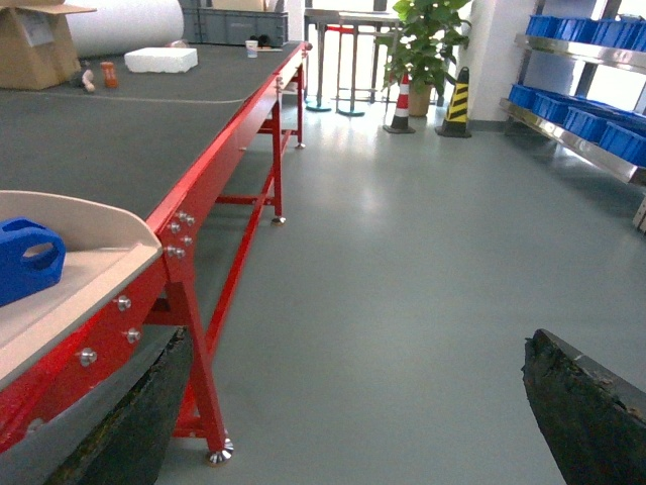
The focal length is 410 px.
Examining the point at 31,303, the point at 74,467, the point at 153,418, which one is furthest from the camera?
the point at 31,303

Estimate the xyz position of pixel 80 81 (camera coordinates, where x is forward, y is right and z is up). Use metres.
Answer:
(1.440, -0.892, 0.602)

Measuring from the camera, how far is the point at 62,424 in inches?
2.62

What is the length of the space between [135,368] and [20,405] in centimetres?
37.7

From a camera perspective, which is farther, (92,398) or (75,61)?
(75,61)

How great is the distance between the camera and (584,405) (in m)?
0.078

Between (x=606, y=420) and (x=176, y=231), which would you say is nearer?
(x=606, y=420)

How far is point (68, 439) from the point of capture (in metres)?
0.063

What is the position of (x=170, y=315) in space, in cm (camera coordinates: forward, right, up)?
(79.2, -31.3, -12.9)

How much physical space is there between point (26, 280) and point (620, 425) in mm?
353

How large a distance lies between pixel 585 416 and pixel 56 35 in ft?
6.073

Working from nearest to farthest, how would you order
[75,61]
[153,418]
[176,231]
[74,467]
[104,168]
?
[74,467] → [153,418] → [176,231] → [104,168] → [75,61]

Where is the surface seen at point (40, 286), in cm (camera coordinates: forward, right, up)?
(30.4, -21.8, -2.8)

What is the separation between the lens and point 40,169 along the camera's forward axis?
0.822 metres

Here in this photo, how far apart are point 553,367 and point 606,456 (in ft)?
0.062

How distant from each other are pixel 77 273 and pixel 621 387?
357 millimetres

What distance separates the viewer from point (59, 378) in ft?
1.270

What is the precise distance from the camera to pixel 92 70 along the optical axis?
68.72 inches

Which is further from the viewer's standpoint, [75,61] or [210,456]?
[75,61]

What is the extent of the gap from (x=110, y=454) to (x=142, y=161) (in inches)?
35.90

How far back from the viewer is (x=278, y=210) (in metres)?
2.356

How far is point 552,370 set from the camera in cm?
8.8

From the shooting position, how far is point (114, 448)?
2.70 inches
